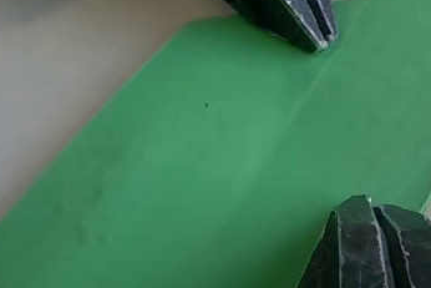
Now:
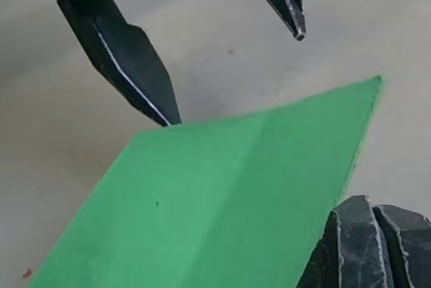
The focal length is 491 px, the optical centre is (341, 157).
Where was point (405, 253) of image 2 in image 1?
on the gripper
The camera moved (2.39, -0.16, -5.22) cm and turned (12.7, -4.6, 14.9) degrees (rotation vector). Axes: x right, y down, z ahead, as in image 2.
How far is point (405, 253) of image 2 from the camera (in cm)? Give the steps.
Match in image 1: it moves with the camera, so can't triangulate
Depth ≈ 7.2 cm
